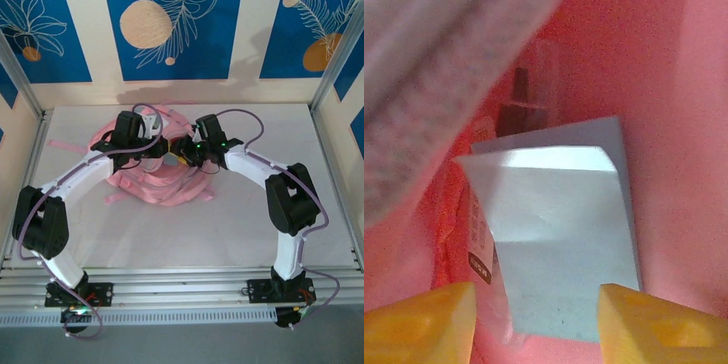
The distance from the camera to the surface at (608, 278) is 11 cm.
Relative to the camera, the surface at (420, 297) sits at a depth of 8 cm.
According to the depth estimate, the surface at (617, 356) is 8 cm from the camera.
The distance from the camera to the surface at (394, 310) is 7 cm.
